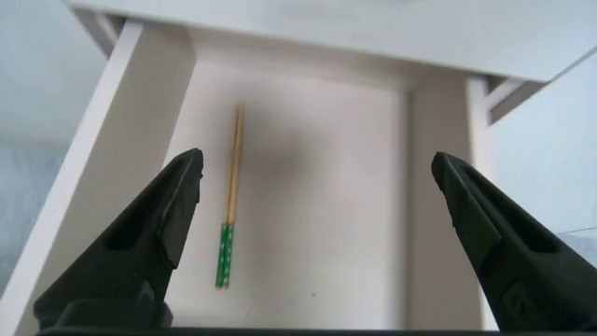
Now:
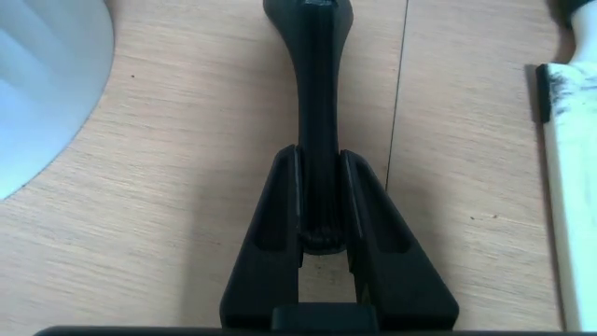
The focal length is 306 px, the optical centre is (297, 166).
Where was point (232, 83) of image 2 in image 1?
out of view
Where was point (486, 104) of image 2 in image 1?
out of view
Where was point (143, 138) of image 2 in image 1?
out of view
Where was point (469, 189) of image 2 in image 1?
out of view
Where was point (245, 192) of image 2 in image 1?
out of view
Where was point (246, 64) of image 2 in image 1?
out of view
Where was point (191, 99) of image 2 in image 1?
out of view
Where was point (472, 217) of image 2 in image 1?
out of view
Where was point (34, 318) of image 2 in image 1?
out of view
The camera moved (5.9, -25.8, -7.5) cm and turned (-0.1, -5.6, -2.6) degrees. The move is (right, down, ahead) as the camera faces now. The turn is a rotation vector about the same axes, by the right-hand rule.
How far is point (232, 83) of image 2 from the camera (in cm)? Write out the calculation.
Match in image 1: out of view, so can't triangulate
Estimated depth ≈ 16.2 cm
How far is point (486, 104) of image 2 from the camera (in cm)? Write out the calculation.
Match in image 1: out of view, so can't triangulate
Estimated depth ≈ 16.0 cm
